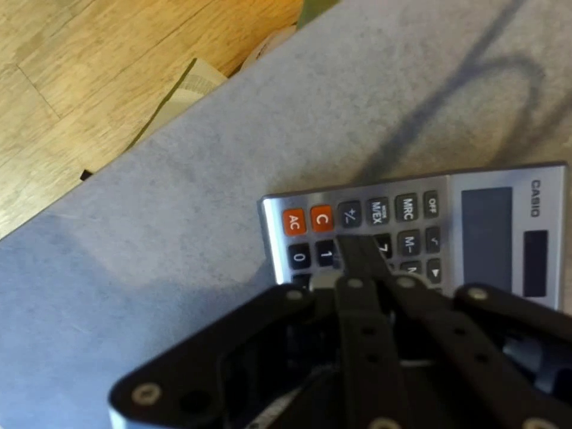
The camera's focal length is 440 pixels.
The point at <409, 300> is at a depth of 12.0 centimeters.
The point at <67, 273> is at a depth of 24.1 centimeters.
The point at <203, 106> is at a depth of 21.5 centimeters.
